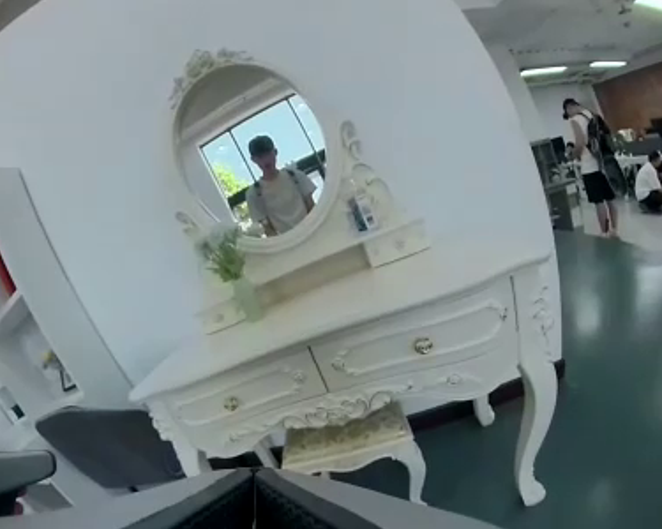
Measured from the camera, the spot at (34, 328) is 864 mm away.
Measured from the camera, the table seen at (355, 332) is 485 mm away.
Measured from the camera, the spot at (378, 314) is 468 mm away.
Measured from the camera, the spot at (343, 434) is 609 mm away.
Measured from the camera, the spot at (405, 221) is 744 mm away.
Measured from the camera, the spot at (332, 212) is 831 mm away.
